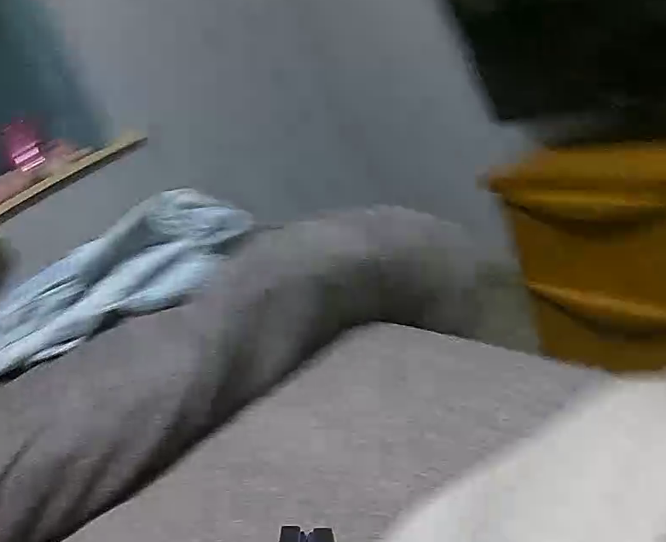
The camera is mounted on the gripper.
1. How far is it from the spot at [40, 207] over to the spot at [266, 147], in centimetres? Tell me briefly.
Taking depth into account, the spot at [40, 207] and the spot at [266, 147] are 97.7 centimetres apart.
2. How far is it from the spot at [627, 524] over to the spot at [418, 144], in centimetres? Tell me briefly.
Taking depth into account, the spot at [627, 524] and the spot at [418, 144] are 223.8 centimetres apart.
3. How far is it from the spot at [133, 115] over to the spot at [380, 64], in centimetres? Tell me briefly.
Taking depth into account, the spot at [133, 115] and the spot at [380, 64] are 99.0 centimetres apart.
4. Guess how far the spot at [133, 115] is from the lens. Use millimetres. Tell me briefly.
The distance from the camera to the spot at [133, 115] is 2426 millimetres.
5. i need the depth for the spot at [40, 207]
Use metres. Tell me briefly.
From where the picture was taken, the spot at [40, 207] is about 2.298 metres away.
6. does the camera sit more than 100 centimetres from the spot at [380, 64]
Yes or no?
yes
